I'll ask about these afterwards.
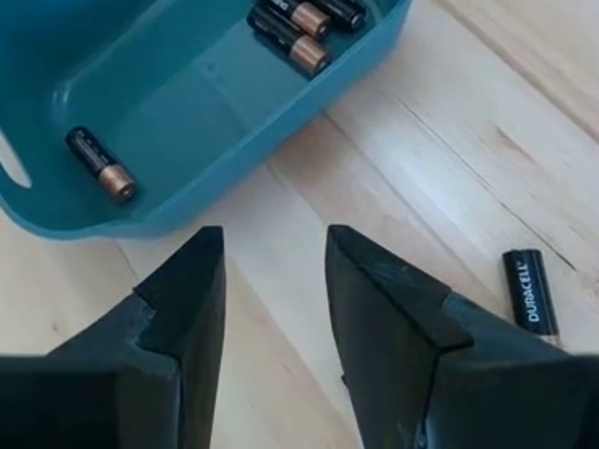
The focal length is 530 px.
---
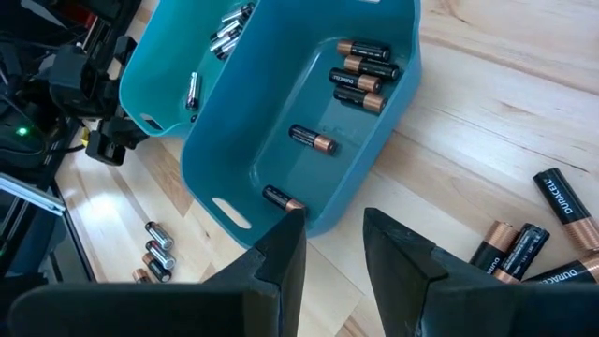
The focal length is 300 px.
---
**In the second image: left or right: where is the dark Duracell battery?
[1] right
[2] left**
1

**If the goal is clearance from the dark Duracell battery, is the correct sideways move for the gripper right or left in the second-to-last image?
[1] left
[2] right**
2

